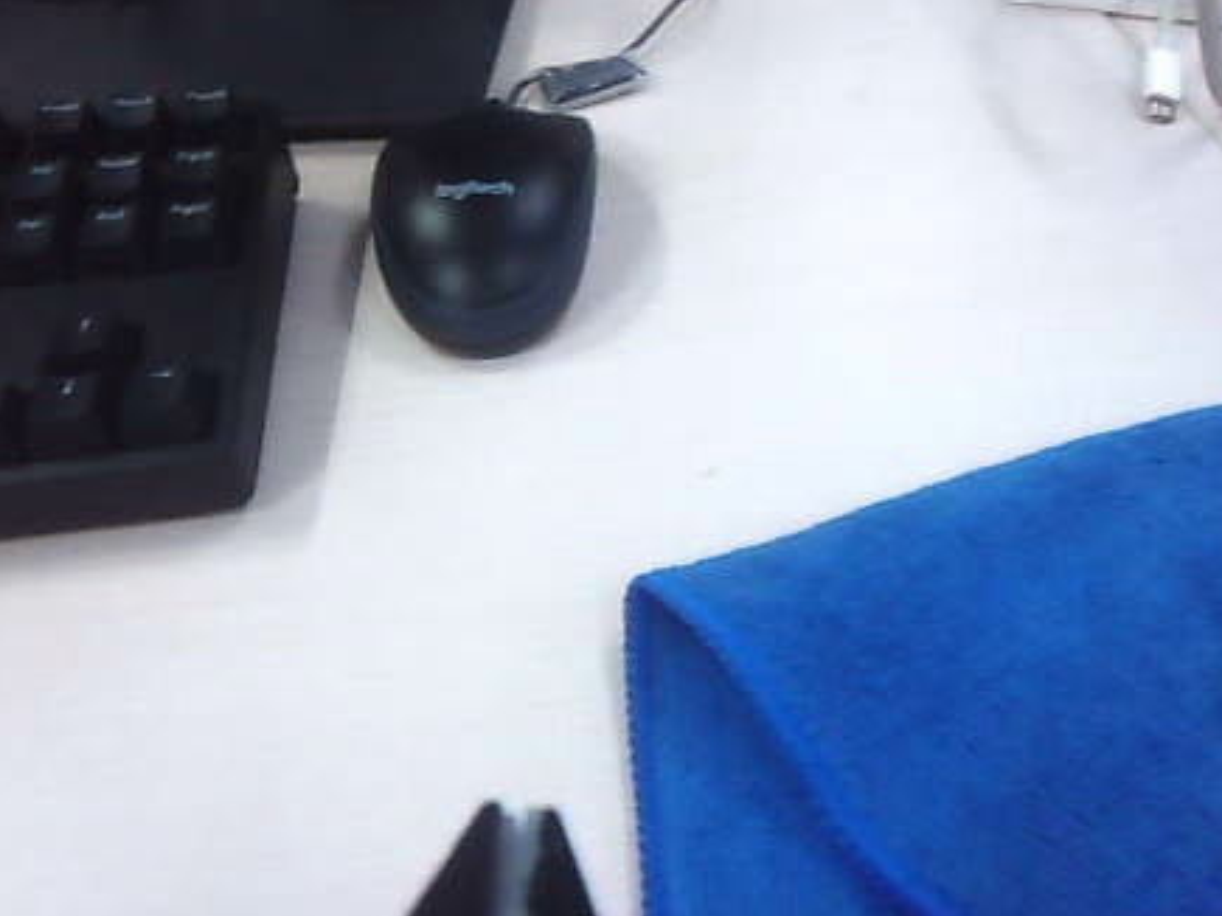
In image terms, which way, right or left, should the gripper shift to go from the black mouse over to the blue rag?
right
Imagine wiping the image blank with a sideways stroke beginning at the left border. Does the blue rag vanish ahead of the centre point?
no
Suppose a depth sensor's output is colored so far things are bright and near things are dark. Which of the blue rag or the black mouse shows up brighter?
the black mouse
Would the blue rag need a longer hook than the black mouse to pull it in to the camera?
no
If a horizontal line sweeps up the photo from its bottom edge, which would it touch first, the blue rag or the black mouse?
the blue rag
